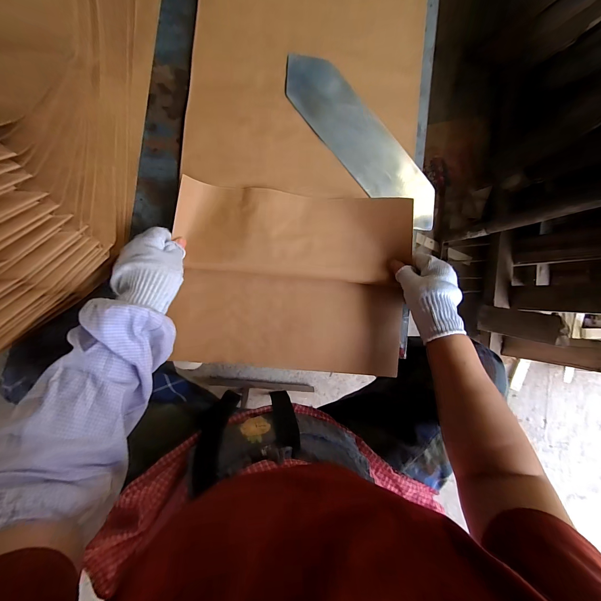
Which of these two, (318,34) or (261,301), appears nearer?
(261,301)

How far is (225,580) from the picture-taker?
17.4 cm

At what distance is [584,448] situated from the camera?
3.395 ft

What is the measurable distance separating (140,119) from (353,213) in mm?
343

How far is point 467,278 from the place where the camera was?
965 mm

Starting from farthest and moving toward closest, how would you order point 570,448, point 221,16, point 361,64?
point 570,448 > point 361,64 > point 221,16

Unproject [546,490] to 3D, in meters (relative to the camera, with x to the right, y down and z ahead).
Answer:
(0.259, 0.200, 0.294)

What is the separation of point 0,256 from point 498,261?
1156mm

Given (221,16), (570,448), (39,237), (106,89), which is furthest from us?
(570,448)

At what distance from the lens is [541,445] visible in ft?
3.428

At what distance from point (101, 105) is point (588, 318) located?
1.564 metres

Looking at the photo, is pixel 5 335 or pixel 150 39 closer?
pixel 5 335

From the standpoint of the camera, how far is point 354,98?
444mm

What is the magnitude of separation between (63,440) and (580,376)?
1507 mm

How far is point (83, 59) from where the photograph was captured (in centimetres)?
36.5

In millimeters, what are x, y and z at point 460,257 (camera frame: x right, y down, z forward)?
(555, -150, 966)

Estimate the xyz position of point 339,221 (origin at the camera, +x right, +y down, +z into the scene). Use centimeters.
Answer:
(5.9, -12.1, 42.6)

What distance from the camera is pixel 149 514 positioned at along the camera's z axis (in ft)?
1.164

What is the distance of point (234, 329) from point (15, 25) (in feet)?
1.454

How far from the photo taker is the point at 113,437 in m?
0.278

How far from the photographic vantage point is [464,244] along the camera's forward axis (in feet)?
3.204

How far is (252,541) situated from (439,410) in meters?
0.287
